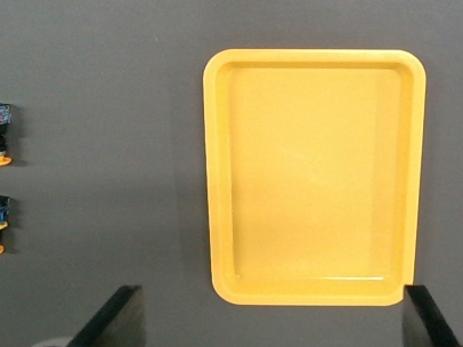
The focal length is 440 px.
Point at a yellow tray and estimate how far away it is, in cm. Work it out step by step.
Pixel: (315, 131)
Endpoints: (314, 50), (314, 304)
Size in pixels = 304 - 50 = 254 px
Actual size ≈ 32.9 cm
Distance = focal length · actual size / size in pixels = 440 · 32.9 / 254 = 57.0 cm
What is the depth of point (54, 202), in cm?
59.7
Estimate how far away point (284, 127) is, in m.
0.562
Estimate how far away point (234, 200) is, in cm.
58.4
